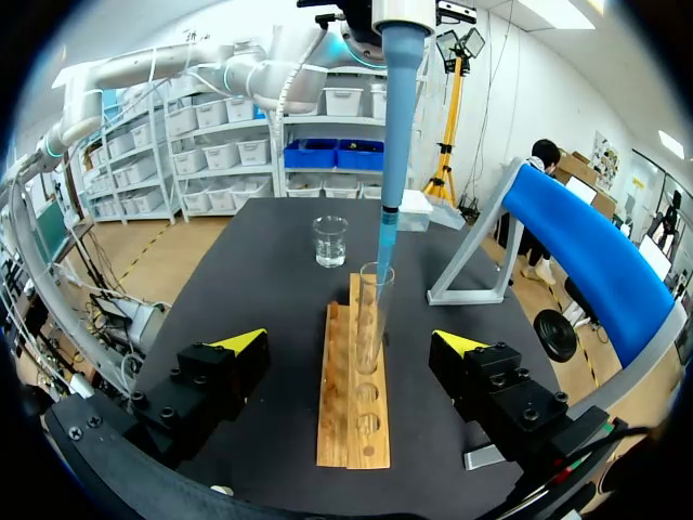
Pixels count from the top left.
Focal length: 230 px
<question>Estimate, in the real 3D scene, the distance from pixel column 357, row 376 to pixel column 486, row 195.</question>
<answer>Roughly 2.85 m in a straight line.</answer>
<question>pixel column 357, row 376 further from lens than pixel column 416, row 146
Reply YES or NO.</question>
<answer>NO</answer>
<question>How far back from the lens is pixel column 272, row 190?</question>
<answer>Estimated at 2.09 m.</answer>
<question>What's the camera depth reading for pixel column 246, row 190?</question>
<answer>That's 1.87 m.</answer>
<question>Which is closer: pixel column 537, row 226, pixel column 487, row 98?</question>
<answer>Pixel column 537, row 226 is closest.</answer>
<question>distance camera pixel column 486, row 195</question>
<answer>About 2.37 m.</answer>
